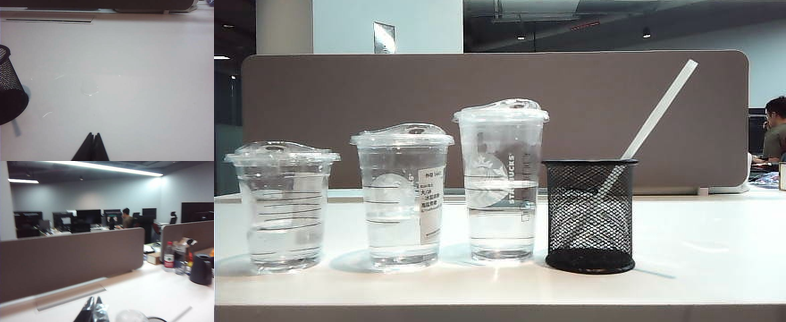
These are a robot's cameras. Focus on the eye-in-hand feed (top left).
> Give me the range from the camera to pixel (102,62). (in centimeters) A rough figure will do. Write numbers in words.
Thirty-eight centimetres
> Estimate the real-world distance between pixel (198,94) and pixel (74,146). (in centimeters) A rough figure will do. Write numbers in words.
Twenty-four centimetres
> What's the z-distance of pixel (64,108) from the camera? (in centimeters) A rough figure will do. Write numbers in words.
Twenty-seven centimetres
